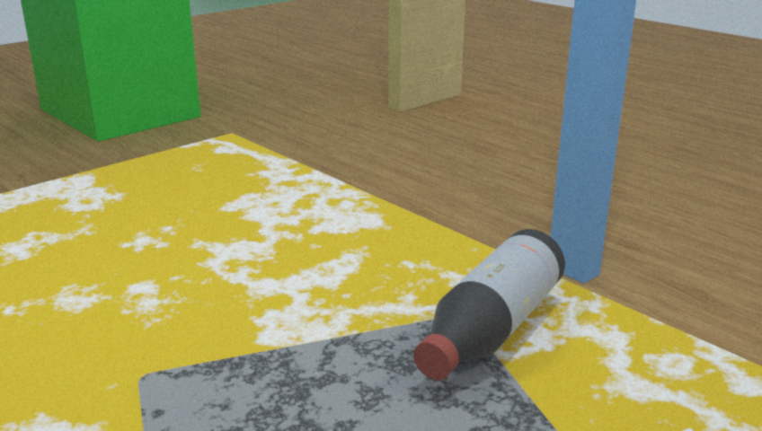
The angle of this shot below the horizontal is 25°.
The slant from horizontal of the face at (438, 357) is 90°.
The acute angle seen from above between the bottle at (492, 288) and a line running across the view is 57°.
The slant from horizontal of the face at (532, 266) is 40°.
